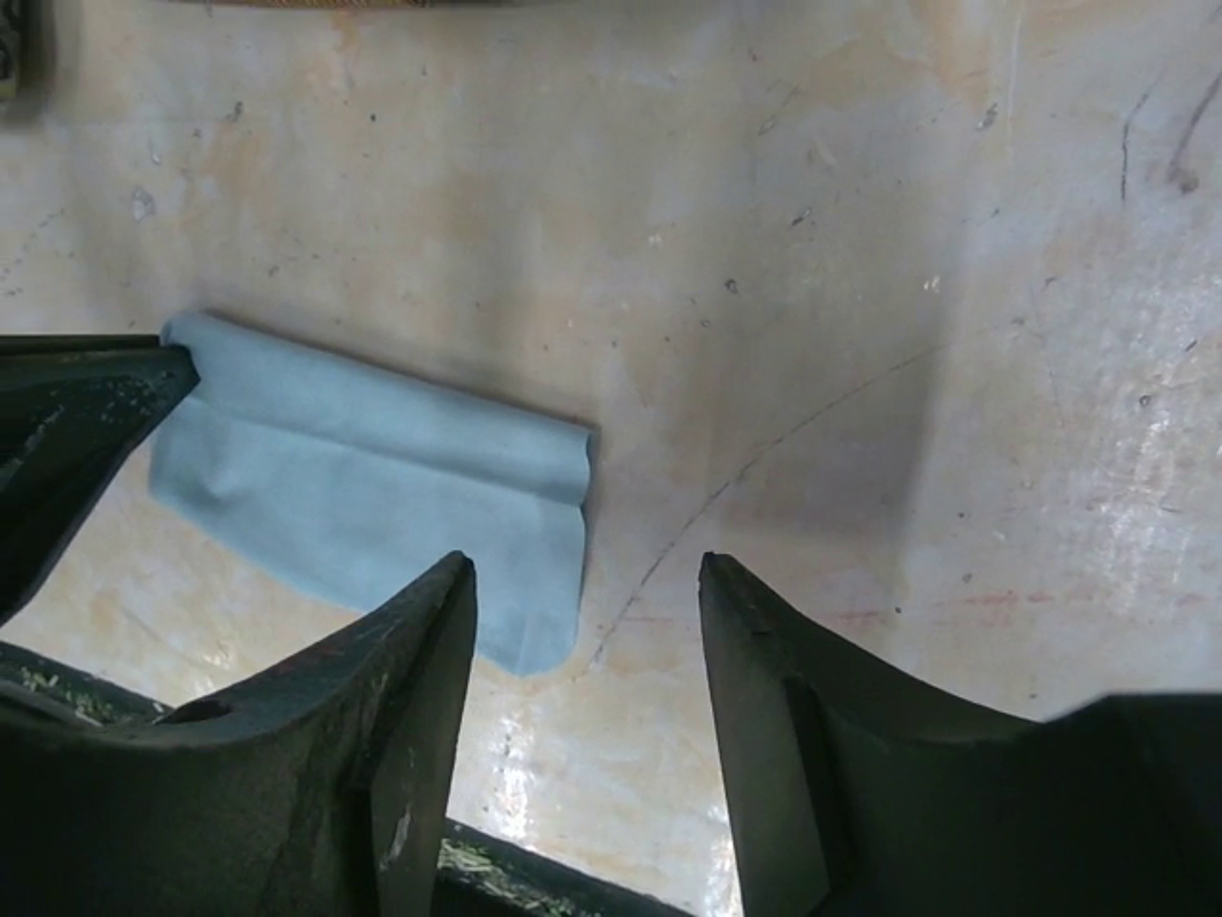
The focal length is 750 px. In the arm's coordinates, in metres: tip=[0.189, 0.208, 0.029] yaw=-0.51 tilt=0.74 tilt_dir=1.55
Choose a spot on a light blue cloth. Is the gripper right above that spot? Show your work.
Light blue cloth: pixel (340, 472)
Where the gripper would land: (631, 535)
Error right in the image ≈ -0.080 m
Error up in the image ≈ 0.007 m
Image right, in the arm's axes = (cos(yaw), sin(yaw)) = (cos(-0.51), sin(-0.51)) = (0.873, -0.488)
Image up, in the arm's axes = (-sin(yaw), cos(yaw)) = (0.488, 0.873)
Move = error right · image right + error up · image up = -0.080 · (0.873, -0.488) + 0.007 · (0.488, 0.873) = (-0.066, 0.045) m
New position = tip + move = (0.189, 0.208) + (-0.066, 0.045) = (0.123, 0.253) m
Distance to move = √((-0.066)² + 0.045²) = 0.080 m
Lined up (within 0.02 m)? 0.080 ≥ 0.02, so no
